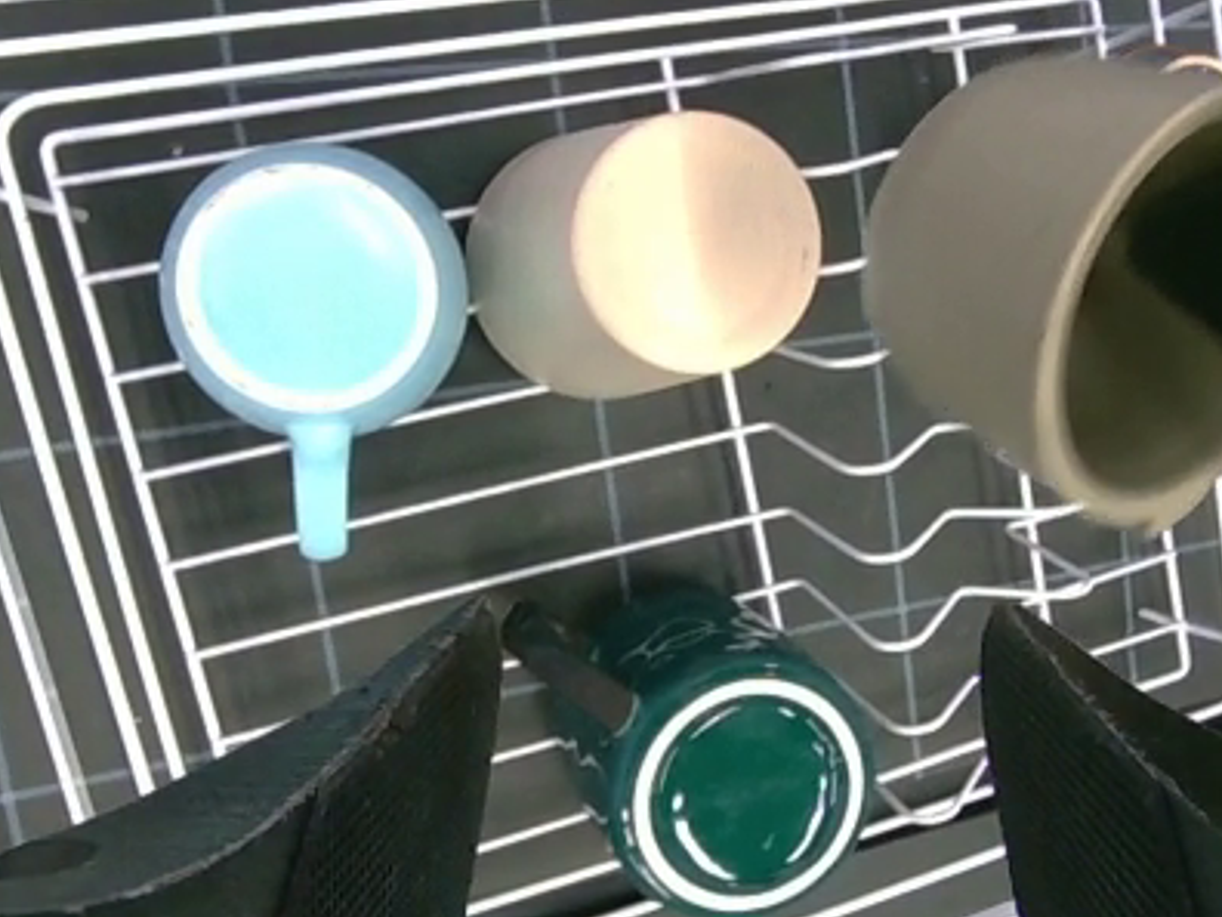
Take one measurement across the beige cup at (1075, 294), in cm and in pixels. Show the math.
Real span ≈ 6.1 cm
Endpoints: (1042, 481), (1116, 65)
Apparent span = √((1116 - 1042)² + (481 - 65)²) = 423 px
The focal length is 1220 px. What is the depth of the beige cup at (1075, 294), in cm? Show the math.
Depth = focal length · real span / apparent span = 1220 · 6.1 / 423 = 17.6 cm
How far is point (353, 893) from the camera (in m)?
0.094
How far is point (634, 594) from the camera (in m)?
0.443
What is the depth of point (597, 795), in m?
0.373
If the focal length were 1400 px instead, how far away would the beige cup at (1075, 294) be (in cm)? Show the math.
Depth = focal length · real span / apparent span = 1400 · 6.1 / 423 = 20.2 cm
